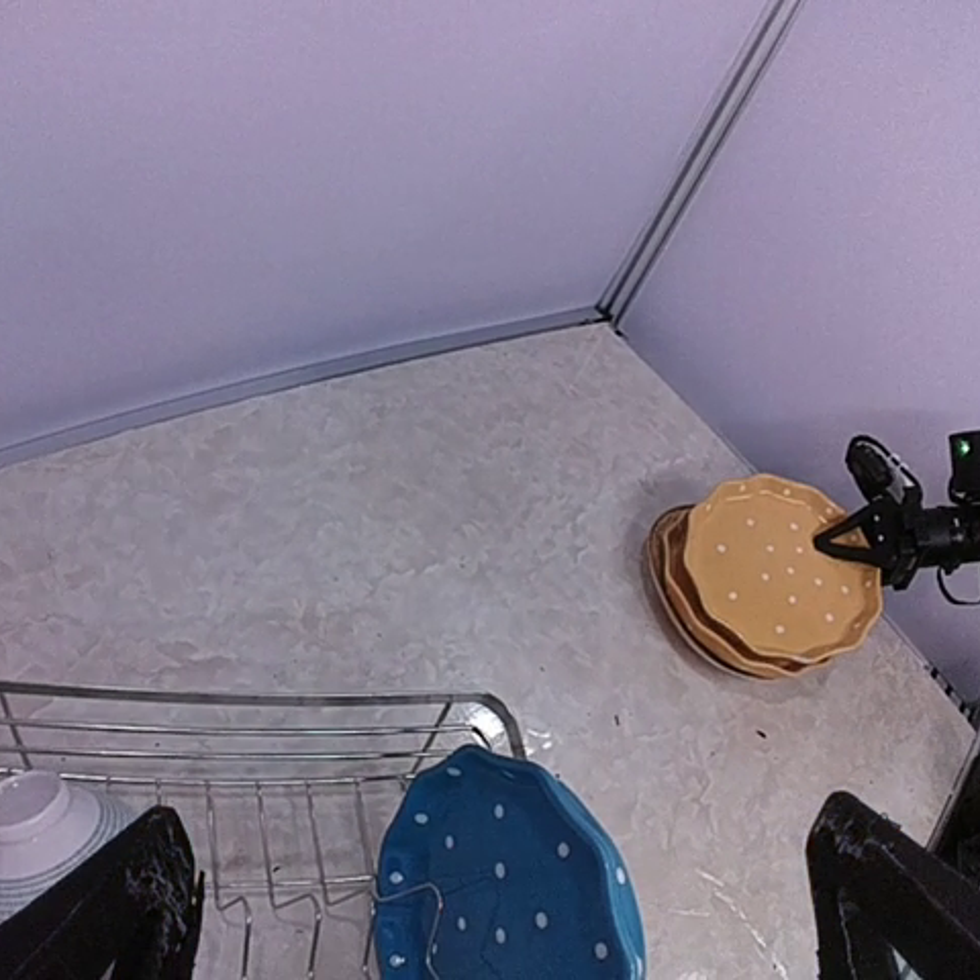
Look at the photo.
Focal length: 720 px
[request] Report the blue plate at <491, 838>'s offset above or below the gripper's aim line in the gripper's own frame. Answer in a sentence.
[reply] In the tool frame, the vertical correction needed to align with the blue plate at <491, 838> is 0.20 meters down.
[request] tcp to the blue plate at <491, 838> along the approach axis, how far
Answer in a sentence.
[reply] The along-axis distance from the fingertips to the blue plate at <491, 838> works out to 0.15 meters.
